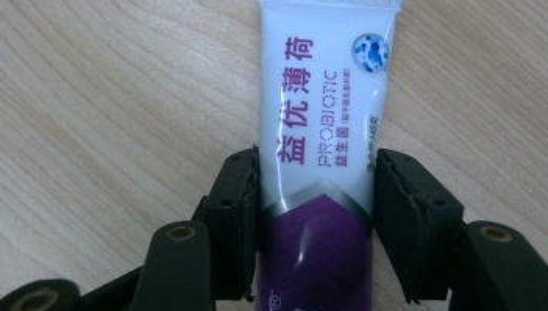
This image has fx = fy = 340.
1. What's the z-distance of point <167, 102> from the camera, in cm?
11.7 centimeters
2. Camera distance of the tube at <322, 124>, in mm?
97 millimeters
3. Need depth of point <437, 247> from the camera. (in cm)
6.7 centimeters
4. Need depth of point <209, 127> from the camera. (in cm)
11.5 centimeters
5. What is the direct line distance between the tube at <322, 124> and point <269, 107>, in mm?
16 millimeters
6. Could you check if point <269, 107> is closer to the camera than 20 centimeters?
Yes
